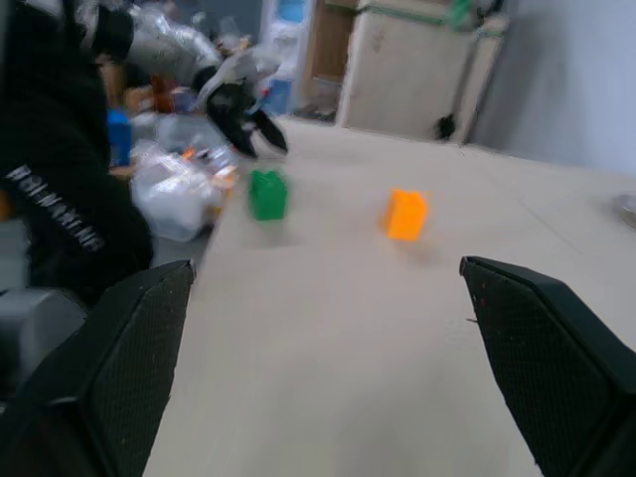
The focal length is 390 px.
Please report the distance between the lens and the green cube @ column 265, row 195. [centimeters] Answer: 36.3 centimetres
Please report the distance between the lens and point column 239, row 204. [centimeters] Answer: 39.6 centimetres
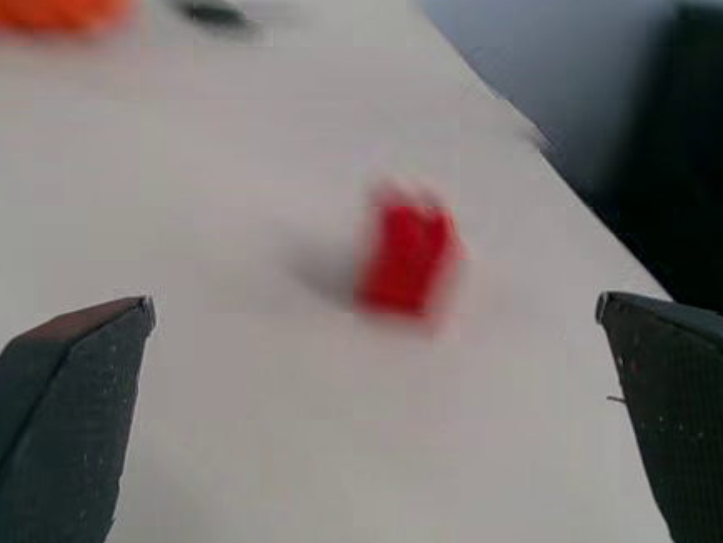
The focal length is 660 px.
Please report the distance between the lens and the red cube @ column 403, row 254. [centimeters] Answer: 24.0 centimetres
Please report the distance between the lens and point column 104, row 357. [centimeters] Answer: 8.2 centimetres
